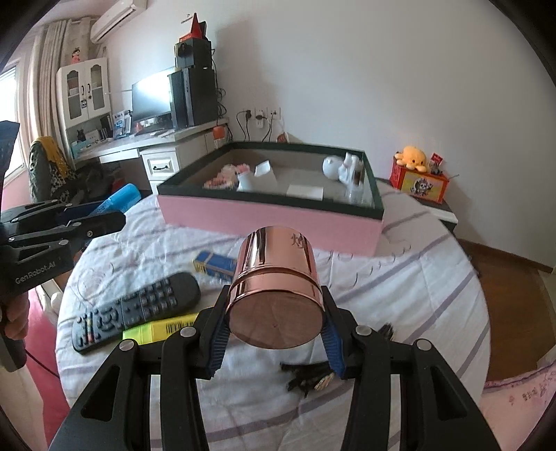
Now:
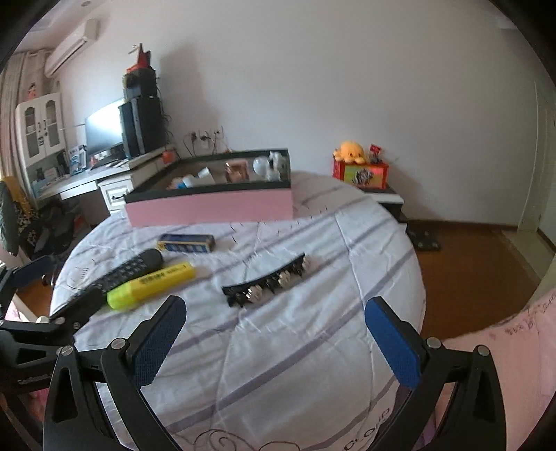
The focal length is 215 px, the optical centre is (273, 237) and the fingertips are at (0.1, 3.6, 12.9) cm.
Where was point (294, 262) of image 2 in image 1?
[377, 337]
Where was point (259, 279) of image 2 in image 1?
[333, 361]
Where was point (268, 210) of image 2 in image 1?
[346, 239]
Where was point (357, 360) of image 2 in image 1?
out of view
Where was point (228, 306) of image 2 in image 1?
[286, 390]
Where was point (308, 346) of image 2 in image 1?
out of view
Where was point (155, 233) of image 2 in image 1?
[192, 242]
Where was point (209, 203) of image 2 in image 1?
[269, 216]
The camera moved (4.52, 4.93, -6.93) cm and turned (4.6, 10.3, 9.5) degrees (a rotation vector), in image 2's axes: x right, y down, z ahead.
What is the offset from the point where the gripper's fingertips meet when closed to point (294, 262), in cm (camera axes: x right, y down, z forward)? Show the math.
In image 1: (377, 337)
Lens distortion: too large to triangulate
Depth by eye ≈ 20.6 cm
Right of the camera = (x - centre x) × depth / focal length = (294 - 273) × 20.6 / 215 = 2.0 cm
Down from the camera = (y - centre y) × depth / focal length = (262 - 237) × 20.6 / 215 = 2.4 cm
Offset = (right, down, depth) - fingertips = (2.0, 2.4, 20.6) - (0.1, 3.6, 12.9) = (1.9, -1.2, 7.7) cm
Is that point where the fingertips would close? no
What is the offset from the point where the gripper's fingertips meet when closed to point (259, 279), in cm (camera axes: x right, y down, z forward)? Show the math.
In image 1: (333, 361)
Lens distortion: too large to triangulate
Depth by eye ≈ 19.2 cm
Right of the camera = (x - centre x) × depth / focal length = (259 - 273) × 19.2 / 215 = -1.3 cm
Down from the camera = (y - centre y) × depth / focal length = (279 - 237) × 19.2 / 215 = 3.8 cm
Offset = (right, down, depth) - fingertips = (-1.3, 3.8, 19.2) - (0.1, 3.6, 12.9) = (-1.4, 0.2, 6.3) cm
Is that point where the fingertips would close? no
